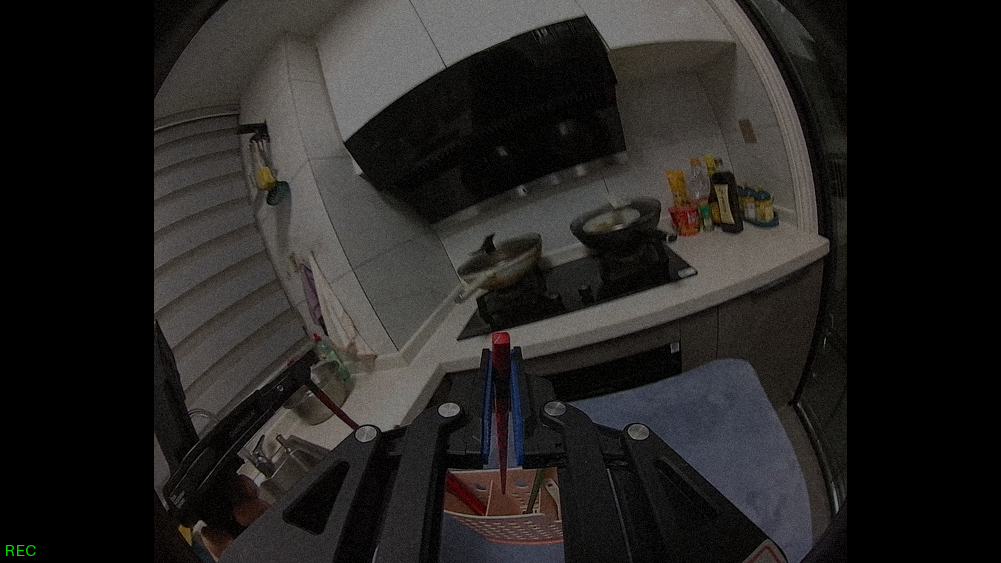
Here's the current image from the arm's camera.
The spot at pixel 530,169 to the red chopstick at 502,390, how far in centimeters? about 97.7 cm
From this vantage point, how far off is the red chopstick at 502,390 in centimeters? about 11.6 cm
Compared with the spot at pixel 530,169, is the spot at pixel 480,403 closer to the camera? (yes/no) yes
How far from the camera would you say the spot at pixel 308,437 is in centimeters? about 58.8 cm
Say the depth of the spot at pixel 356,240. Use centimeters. about 76.6 cm
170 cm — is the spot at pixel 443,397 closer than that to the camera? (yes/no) yes
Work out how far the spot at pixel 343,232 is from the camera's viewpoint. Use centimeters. about 71.4 cm
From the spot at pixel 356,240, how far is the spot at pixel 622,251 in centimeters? about 85.7 cm
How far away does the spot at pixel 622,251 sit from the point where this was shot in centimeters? about 79.7 cm
